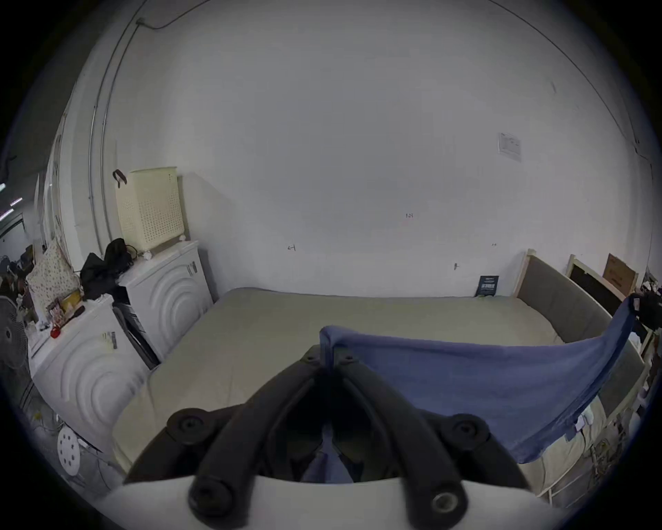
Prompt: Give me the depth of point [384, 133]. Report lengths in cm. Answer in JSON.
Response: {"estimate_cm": 79.6}

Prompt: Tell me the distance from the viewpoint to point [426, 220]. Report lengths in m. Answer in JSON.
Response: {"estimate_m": 0.943}

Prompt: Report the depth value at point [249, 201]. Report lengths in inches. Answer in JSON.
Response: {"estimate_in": 39.6}

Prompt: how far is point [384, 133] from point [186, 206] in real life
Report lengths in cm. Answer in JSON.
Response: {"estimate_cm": 128.7}

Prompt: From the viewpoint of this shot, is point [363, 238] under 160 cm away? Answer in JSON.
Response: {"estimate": true}

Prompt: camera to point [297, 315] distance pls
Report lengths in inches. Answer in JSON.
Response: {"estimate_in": 37.2}

